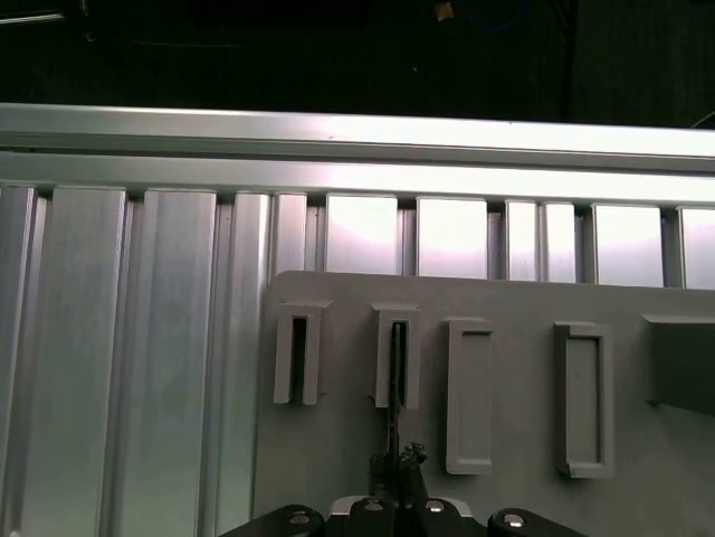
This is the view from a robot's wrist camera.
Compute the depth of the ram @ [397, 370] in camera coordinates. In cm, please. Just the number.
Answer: 16.2
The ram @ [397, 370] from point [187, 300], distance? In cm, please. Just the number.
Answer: 9.2
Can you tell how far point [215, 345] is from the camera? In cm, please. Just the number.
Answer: 18.4
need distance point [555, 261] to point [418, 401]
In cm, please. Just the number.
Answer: 8.6
